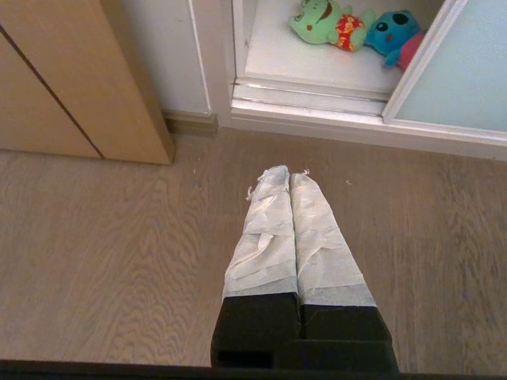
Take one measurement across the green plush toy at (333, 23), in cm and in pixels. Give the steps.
Physical size ≈ 17.7 cm
Endpoints: (295, 16), (367, 30)
Size in pixels = √((367 - 295)² + (30 - 16)²) = 73 px
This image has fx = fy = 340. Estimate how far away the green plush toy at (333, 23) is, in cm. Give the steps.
Depth = focal length · physical size / size in pixels = 340 · 17.7 / 73 = 82.4 cm
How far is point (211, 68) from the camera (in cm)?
68.6
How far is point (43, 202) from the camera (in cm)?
79.3
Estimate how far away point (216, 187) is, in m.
0.81
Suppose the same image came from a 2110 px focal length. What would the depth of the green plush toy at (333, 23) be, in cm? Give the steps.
Depth = focal length · physical size / size in pixels = 2110 · 17.7 / 73 = 511.6 cm
